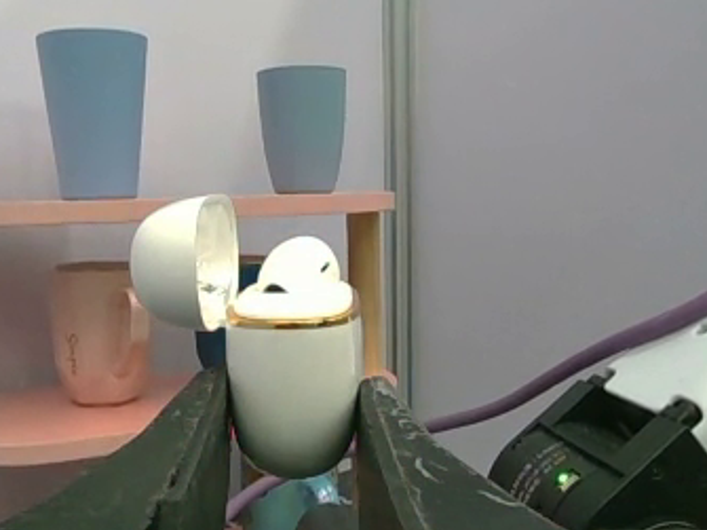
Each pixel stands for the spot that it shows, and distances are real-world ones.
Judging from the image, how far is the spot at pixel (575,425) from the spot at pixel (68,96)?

47.6 cm

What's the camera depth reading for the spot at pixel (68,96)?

61.9 cm

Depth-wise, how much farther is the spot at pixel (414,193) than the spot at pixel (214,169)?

20.5 cm

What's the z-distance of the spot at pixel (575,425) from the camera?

29.7 cm

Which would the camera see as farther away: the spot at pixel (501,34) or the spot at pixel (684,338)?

the spot at pixel (501,34)

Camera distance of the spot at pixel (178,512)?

8.3 cm

